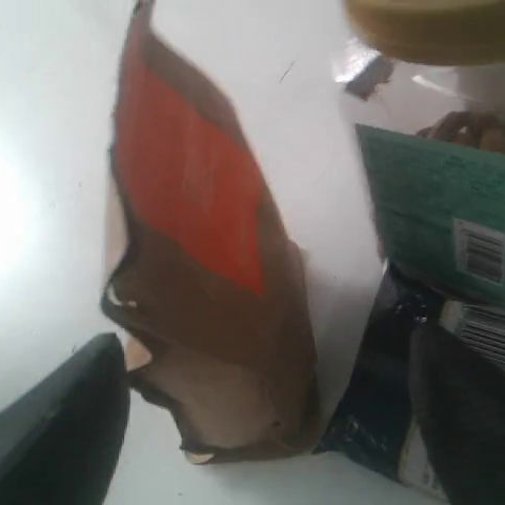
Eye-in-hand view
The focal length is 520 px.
1. Ranking the objects by how close they appear to the image's bottom edge, closest first, does the mustard-yellow lid near (469,26) rank above the dark-blue-and-white packet near (375,400)?
A) yes
B) no
B)
2. If this photo were rotated 360 degrees, which side would the mustard-yellow lid near (469,26) be on, right or left?
A) right
B) left
A)
3. Dragging both straight at the camera, does the mustard-yellow lid near (469,26) reach it after the dark-blue-and-white packet near (375,400)?
A) yes
B) no
B)
